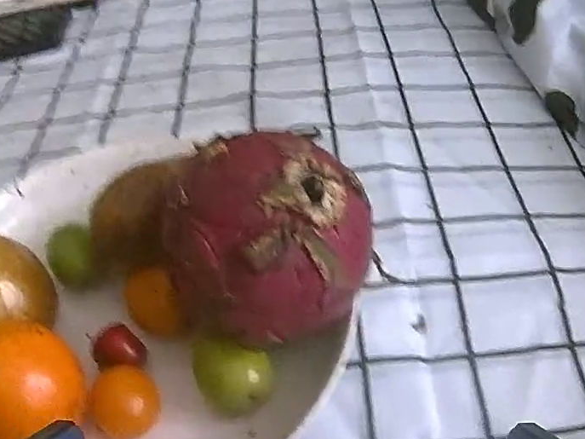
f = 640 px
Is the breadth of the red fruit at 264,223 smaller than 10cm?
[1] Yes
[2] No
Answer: 1
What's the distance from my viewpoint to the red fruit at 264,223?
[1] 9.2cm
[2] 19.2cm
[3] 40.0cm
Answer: 2
